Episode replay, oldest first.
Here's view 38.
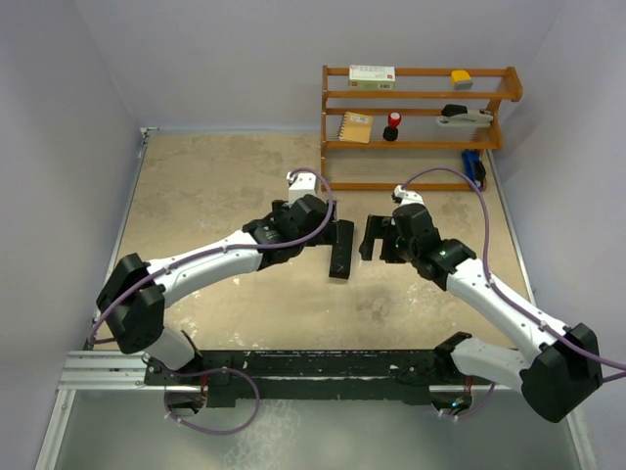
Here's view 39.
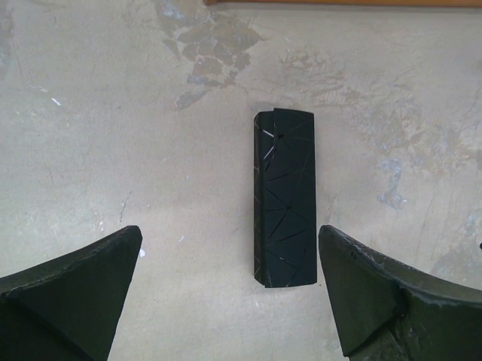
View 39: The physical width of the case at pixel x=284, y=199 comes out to 5.6 cm.
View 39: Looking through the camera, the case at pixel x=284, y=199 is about 26.1 cm away.
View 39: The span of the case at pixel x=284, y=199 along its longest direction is 15.9 cm.
